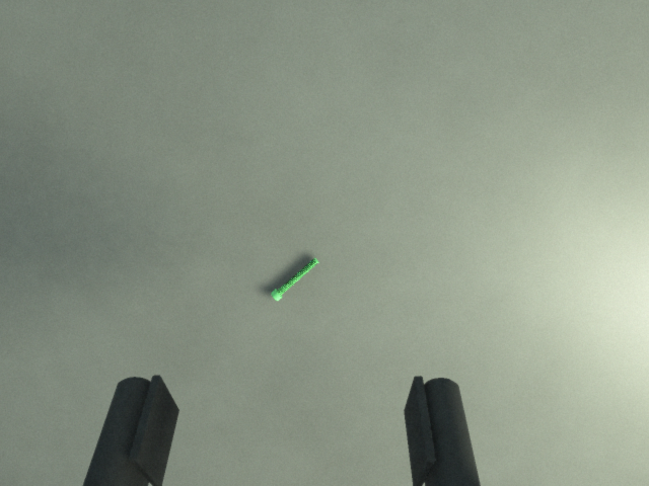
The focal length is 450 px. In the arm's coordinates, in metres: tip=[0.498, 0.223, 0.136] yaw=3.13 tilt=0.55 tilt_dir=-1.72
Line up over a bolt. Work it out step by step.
Bolt: at (291, 281)
Spot straight below the gripper: (288, 296)
Gap right in the picture ≈ 0.002 m
Gap up in the picture ≈ 0.008 m
Picture right, in the arm's axes = (cos(yaw), sin(yaw)) = (cos(3.13), sin(3.13)) = (-1.000, 0.012)
Picture up, in the arm's axes = (-sin(yaw), cos(yaw)) = (-0.012, -1.000)
Move = gap right · picture right + gap up · picture up = 0.002 · (-1.000, 0.012) + 0.008 · (-0.012, -1.000) = (-0.002, -0.008) m
Target = tip + move = (0.498, 0.223) + (-0.002, -0.008) = (0.496, 0.215) m
Length of the move = √((-0.002)² + (-0.008)²) = 0.008 m
Lined up to begin with (within 0.02 m)? 0.008 < 0.02, so yes
